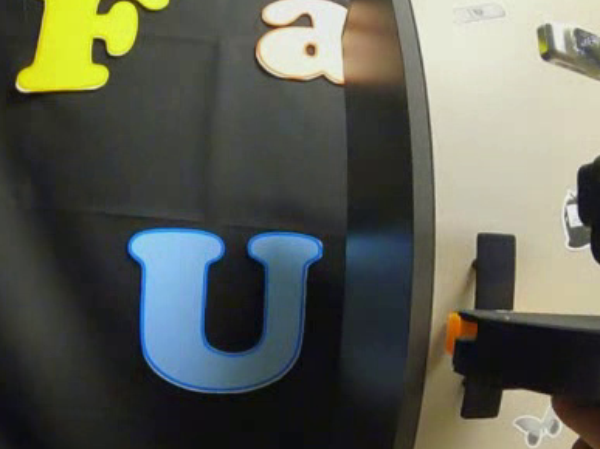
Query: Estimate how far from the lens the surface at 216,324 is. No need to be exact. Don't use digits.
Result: seventy-eight centimetres
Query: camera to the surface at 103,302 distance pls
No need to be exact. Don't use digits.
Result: seventy-five centimetres
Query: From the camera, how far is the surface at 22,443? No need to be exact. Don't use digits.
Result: sixty-seven centimetres
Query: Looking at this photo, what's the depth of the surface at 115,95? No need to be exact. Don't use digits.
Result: eighty-two centimetres
